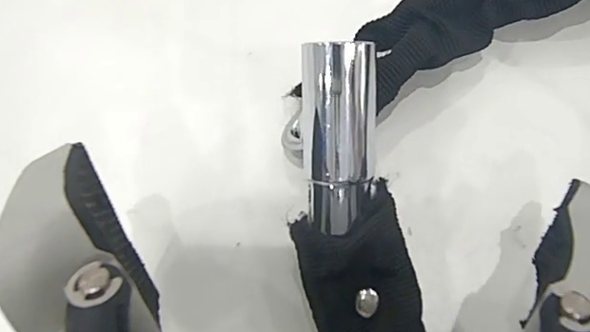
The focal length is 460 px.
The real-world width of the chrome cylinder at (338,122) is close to 0.7 inches.
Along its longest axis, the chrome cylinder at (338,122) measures 1.9 inches.
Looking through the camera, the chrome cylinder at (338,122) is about 4.5 inches away.
